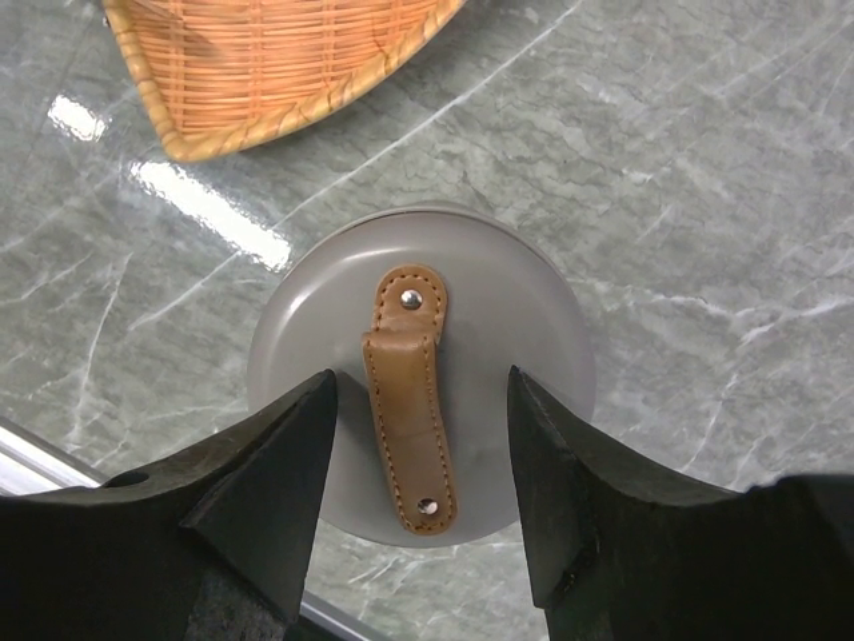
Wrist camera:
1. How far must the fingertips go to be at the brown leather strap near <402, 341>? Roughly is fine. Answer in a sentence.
The distance separating the brown leather strap near <402, 341> from the fingertips is 2 centimetres.
